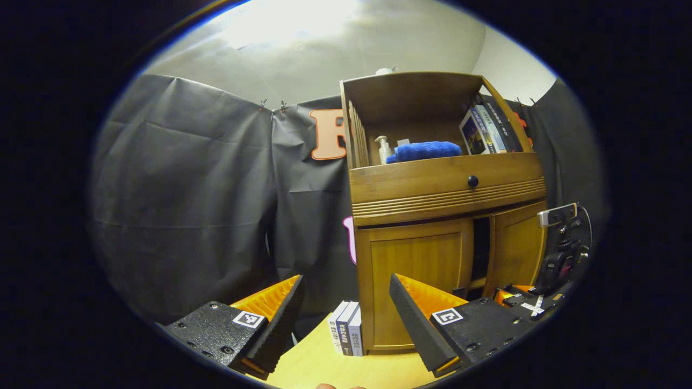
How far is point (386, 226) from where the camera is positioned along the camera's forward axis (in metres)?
0.361

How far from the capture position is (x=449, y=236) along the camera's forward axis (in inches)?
12.42

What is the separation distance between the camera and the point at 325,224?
0.727 m

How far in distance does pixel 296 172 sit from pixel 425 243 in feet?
2.174

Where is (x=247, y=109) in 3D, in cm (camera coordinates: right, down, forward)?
(-49.8, -49.8, 66.9)

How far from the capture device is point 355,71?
39.18 inches

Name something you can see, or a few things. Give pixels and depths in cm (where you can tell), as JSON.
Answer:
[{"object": "shoe cabinet", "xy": [448, 187], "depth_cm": 32.3}, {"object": "pale tabletop", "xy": [335, 367]}]

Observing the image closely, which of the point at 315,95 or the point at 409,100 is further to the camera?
the point at 315,95

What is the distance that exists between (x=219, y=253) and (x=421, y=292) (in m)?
0.591

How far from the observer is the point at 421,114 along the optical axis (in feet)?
2.173

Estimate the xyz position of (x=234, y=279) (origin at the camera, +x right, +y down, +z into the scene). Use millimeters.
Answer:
(-382, 327, 437)

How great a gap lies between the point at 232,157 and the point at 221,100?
0.335m

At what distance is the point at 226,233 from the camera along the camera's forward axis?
1.551 feet

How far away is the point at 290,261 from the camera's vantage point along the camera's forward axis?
0.650 m

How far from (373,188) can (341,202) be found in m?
0.389

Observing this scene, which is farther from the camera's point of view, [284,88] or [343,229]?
[284,88]

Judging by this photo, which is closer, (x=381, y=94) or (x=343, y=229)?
(x=381, y=94)

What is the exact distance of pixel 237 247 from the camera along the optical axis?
488 mm
